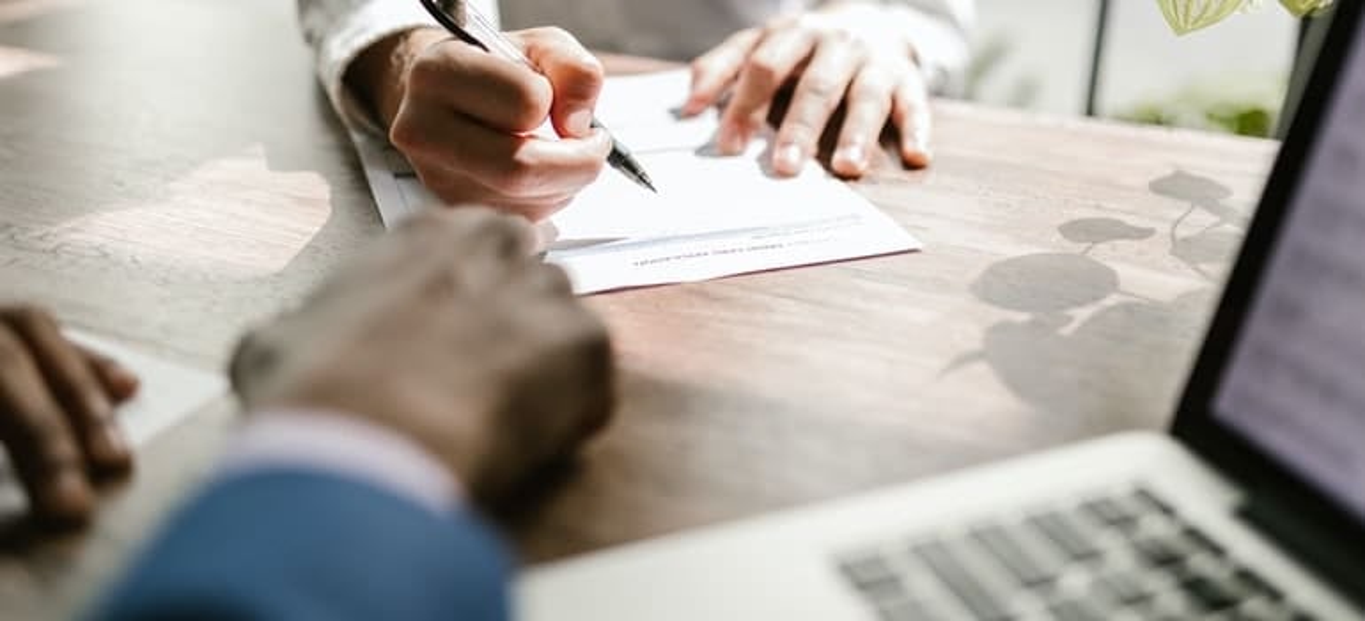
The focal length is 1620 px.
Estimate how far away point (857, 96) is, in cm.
72.0
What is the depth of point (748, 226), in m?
0.611
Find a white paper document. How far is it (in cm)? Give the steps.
Position in the image: (685, 204)
Edge pixels: (366, 172), (919, 247)
Size in pixels = √((919 - 366)² + (247 - 172)²) = 558 px
Actual size ≈ 21.5 cm
Distance from the camera = focal length × actual size / size in pixels = 1620 × 21.5 / 558 = 62.4 cm
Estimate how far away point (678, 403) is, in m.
0.488
